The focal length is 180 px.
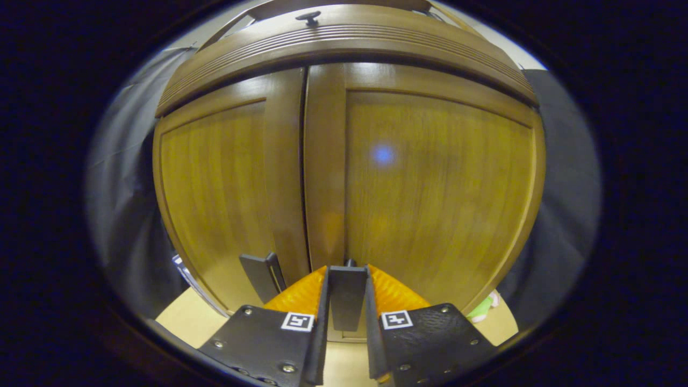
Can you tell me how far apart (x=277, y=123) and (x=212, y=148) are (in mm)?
81

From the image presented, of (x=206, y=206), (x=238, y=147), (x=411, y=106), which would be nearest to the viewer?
(x=411, y=106)

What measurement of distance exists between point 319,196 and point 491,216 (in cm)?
17.8

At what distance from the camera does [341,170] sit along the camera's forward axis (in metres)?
0.123

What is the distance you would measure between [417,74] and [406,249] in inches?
6.88

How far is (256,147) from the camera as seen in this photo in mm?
125

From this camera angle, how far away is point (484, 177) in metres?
0.119

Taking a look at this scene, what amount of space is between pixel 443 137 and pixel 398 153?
1.68 inches

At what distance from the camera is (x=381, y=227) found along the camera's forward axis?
5.59 inches

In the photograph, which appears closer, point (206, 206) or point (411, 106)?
point (411, 106)

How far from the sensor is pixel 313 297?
92 millimetres

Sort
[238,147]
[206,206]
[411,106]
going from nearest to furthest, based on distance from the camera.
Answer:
[411,106] < [238,147] < [206,206]

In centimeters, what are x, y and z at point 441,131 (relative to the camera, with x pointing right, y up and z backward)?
(7.6, 5.8, -11.0)

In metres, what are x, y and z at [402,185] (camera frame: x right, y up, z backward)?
(0.045, 0.011, -0.128)

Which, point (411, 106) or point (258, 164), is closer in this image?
point (411, 106)

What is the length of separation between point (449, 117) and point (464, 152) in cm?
3.5

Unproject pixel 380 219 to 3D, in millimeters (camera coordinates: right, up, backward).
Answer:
(30, -20, -139)

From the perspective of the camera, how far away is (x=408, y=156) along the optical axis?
11.9 centimetres

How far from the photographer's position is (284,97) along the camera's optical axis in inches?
4.10

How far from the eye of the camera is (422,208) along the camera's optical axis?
13.4 centimetres

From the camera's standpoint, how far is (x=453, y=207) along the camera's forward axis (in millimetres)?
131

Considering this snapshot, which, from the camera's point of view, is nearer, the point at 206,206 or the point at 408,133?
the point at 408,133
